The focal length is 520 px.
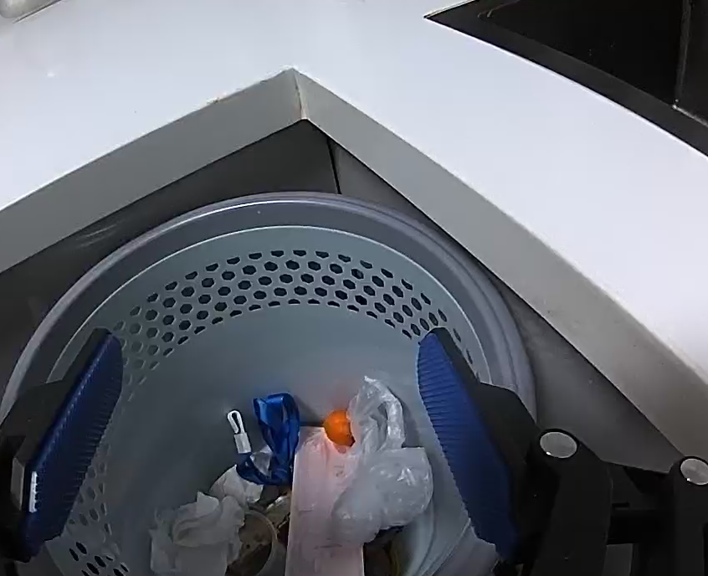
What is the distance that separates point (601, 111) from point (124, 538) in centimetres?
35.5

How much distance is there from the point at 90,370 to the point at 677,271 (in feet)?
0.561

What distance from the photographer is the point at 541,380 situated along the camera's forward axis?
0.720ft

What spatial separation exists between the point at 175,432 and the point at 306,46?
29.3 centimetres

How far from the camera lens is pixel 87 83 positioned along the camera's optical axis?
1.037ft

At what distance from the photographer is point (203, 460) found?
40.3 centimetres

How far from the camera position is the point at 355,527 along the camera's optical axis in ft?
1.098

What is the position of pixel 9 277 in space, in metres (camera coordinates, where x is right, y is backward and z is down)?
(-0.201, -0.255, -0.001)

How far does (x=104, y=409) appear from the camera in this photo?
0.098 m

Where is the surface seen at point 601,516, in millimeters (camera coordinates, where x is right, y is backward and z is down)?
(39, -67, 36)

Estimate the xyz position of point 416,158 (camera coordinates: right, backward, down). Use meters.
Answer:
(0.027, -0.213, -0.054)

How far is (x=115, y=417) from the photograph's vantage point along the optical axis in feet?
1.022

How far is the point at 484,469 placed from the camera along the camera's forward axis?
3.42 inches

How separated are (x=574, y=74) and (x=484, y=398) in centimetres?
20.0

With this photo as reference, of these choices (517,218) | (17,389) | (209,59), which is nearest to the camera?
(517,218)

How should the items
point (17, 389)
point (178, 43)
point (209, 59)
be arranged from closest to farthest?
point (17, 389), point (209, 59), point (178, 43)

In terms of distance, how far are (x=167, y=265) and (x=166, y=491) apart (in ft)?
0.596

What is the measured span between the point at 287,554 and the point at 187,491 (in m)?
0.100

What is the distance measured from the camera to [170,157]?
0.873 feet

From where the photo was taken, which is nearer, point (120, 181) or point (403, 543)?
point (120, 181)

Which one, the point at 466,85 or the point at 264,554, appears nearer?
the point at 466,85

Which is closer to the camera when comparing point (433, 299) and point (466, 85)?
point (466, 85)

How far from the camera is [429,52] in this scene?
0.260 m
